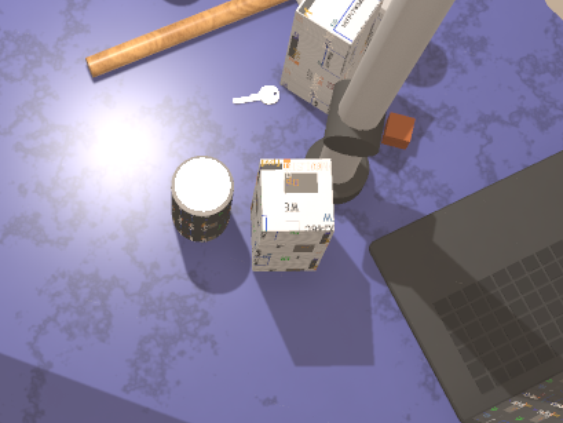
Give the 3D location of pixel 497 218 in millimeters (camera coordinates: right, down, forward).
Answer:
(245, 7, 1416)

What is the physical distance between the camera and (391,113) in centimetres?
142.1

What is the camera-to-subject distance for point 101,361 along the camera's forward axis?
1.35m

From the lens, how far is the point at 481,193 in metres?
1.42

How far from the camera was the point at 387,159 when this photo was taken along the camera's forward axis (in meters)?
1.44

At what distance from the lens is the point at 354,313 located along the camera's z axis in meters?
1.39

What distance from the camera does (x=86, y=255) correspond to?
54.29 inches

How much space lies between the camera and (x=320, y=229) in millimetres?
1218

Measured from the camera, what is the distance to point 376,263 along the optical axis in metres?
1.40

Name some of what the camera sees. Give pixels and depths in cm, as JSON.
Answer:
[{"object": "can", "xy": [201, 197], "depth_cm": 128.1}, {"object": "hammer", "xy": [212, 17], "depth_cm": 143.9}, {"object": "box", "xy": [329, 35], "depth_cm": 125.4}]
